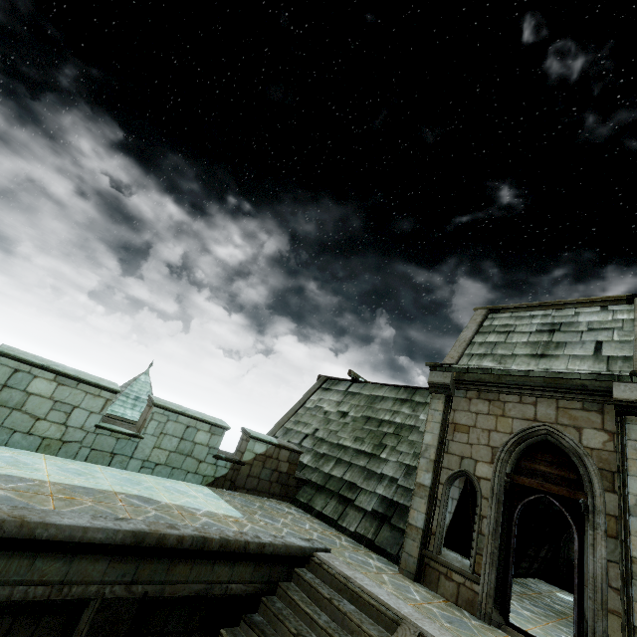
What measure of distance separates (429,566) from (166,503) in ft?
18.9

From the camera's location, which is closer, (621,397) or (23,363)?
(621,397)

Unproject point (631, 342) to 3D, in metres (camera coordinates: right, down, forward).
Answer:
(7.22, 0.56, 7.35)

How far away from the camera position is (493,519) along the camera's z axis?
658 centimetres

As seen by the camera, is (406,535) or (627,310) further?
(627,310)

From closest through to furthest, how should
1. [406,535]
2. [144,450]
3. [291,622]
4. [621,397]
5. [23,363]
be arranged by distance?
[291,622] < [621,397] < [23,363] < [406,535] < [144,450]

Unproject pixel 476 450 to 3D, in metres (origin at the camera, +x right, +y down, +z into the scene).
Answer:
(3.68, 3.08, 7.44)

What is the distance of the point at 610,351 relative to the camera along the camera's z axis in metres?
7.34

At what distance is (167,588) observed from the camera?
186 inches

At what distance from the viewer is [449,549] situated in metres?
12.8

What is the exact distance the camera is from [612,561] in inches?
208

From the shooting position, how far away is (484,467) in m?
7.16

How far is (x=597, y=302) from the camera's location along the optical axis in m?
9.12

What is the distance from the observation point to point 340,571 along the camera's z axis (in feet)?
19.4

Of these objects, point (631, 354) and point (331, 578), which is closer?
point (331, 578)

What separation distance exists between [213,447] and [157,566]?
4570 mm

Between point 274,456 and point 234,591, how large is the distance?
5.12 m

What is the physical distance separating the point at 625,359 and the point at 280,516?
9.05 metres

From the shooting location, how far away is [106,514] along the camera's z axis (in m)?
4.87

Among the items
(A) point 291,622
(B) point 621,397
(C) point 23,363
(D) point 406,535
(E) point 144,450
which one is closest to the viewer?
(A) point 291,622

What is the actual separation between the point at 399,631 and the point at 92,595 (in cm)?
432

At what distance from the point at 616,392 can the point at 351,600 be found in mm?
6172

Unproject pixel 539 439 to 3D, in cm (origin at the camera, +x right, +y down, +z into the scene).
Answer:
(474, 259, 682)
